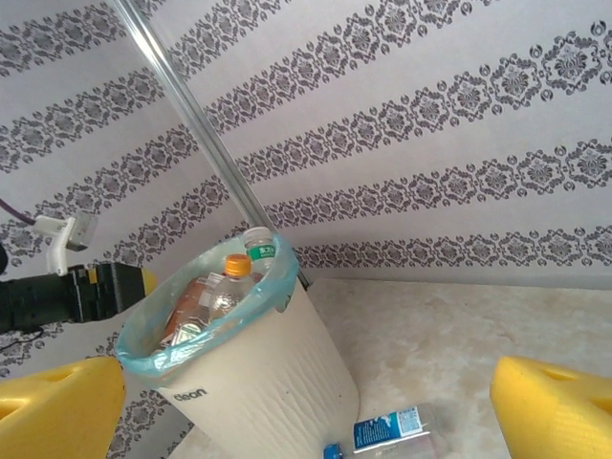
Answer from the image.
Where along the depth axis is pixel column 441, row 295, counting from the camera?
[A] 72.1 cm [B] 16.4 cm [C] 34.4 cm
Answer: A
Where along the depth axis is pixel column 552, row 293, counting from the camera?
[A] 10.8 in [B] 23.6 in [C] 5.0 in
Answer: B
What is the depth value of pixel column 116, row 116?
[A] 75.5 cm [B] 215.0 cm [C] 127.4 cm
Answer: A
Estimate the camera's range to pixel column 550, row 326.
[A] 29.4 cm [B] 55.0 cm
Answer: B
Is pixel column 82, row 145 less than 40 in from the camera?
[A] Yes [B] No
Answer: A
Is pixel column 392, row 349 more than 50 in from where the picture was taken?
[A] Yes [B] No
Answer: B
